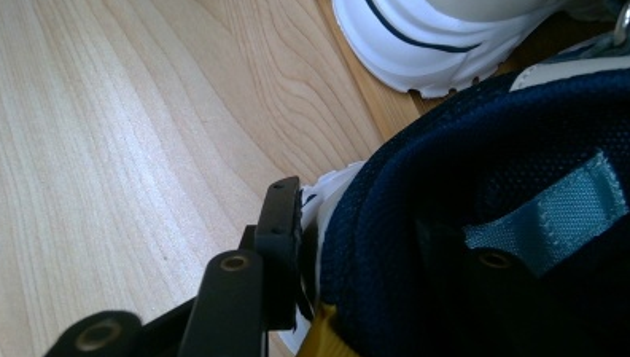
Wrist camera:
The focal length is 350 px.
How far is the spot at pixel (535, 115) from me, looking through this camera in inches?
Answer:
Approx. 3.0 inches.
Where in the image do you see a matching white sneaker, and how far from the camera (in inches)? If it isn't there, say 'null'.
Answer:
(422, 37), 5.3 inches
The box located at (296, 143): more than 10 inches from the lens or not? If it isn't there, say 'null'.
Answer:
null
